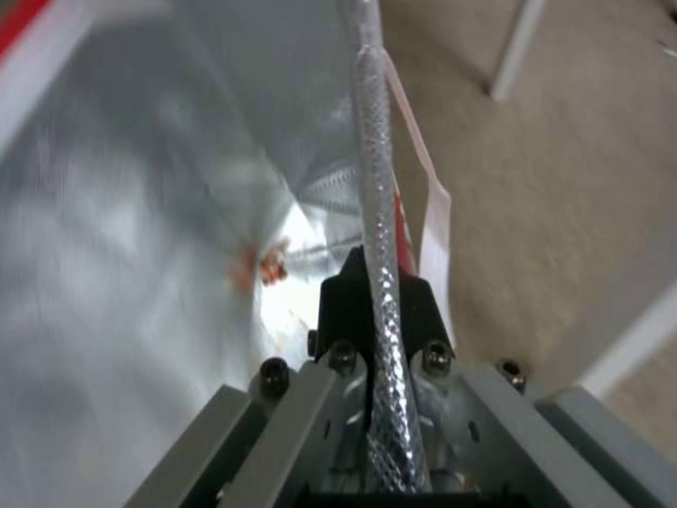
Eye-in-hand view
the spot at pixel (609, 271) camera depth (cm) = 48.6
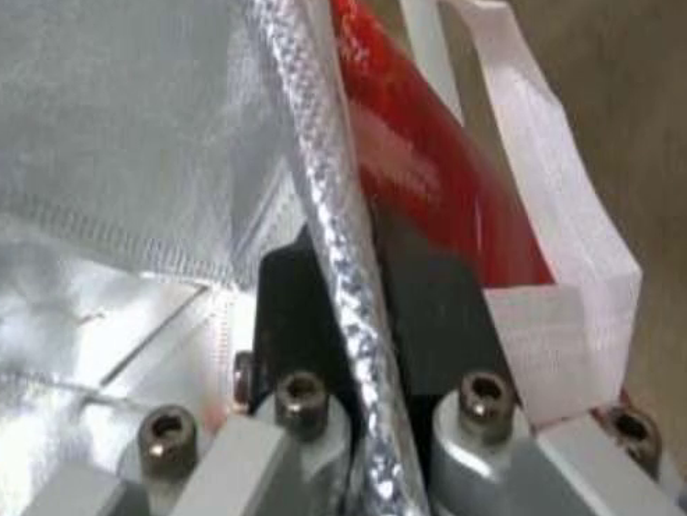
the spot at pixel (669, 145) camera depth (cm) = 98.7
